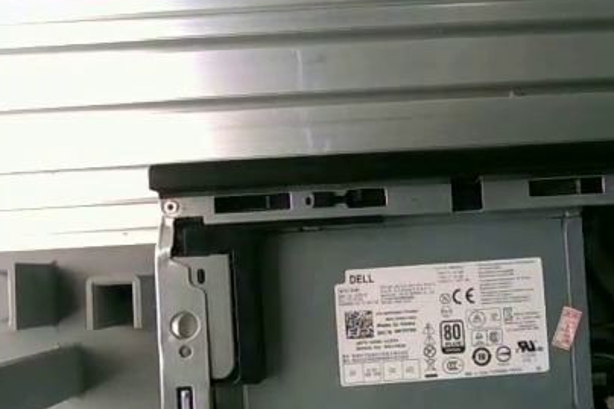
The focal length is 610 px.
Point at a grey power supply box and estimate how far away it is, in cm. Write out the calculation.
Position in the image: (411, 324)
Edge pixels: (264, 333), (582, 314)
Span in the image = √((582 − 264)² + (333 − 314)²) = 319 px
True span ≈ 11.8 cm
Depth = focal length × true span / span in the image = 610 × 11.8 / 319 = 22.6 cm
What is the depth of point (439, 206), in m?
0.214
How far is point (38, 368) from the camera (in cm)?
32.2
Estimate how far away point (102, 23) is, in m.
0.381
